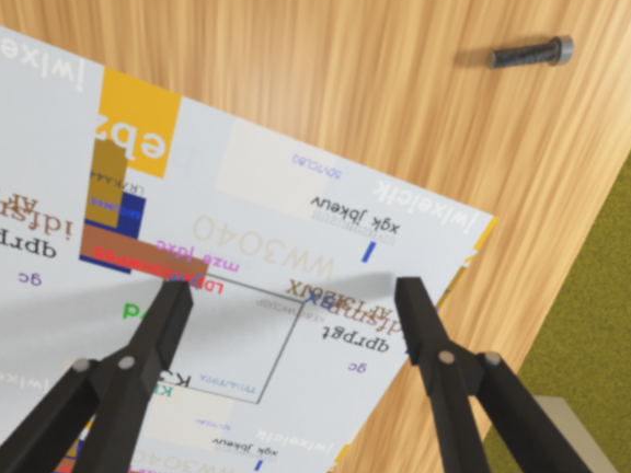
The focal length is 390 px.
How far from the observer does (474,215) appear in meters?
0.16

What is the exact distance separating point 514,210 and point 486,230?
13 mm

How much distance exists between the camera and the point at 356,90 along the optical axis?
141mm

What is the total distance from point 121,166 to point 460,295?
0.509 ft

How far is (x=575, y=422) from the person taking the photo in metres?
1.47

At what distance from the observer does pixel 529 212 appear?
0.17 m

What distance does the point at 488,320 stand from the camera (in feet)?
0.62

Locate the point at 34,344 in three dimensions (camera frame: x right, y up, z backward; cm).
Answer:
(-13.5, -5.2, -18.6)

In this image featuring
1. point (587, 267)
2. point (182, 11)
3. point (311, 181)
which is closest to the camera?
point (182, 11)

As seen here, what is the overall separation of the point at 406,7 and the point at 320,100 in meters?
0.04

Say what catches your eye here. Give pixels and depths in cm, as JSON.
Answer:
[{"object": "bolt", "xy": [534, 54], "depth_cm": 13.1}]

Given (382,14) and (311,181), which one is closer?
(382,14)

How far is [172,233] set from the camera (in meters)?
0.16

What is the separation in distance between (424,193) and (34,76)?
5.77 inches

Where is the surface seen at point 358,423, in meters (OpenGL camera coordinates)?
(0.025, -0.106, -0.219)

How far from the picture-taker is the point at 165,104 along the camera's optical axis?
140 mm

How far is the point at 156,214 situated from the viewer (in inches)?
6.23

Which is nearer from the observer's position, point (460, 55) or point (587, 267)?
point (460, 55)
